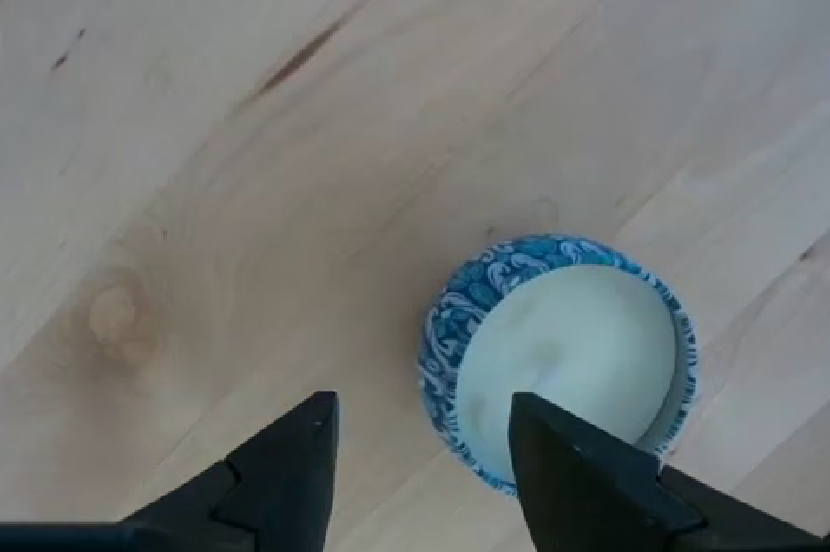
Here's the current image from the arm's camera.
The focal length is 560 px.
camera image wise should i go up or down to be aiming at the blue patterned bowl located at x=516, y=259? Up
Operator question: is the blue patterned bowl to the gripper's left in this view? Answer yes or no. No
